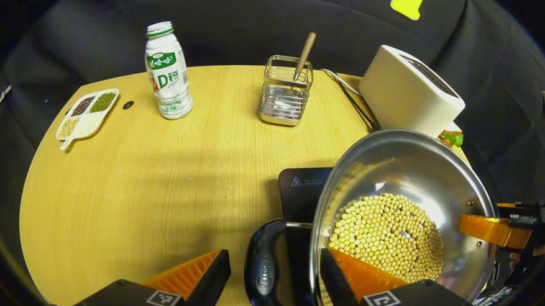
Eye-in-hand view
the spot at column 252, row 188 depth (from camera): 267 mm
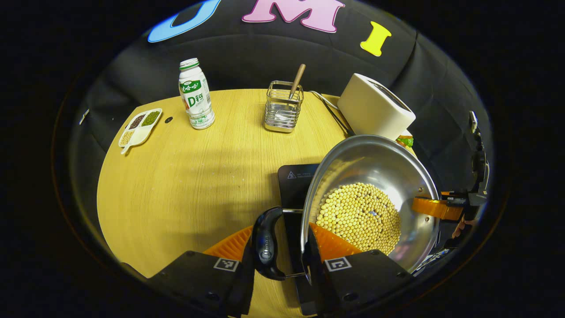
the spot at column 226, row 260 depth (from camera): 60 mm
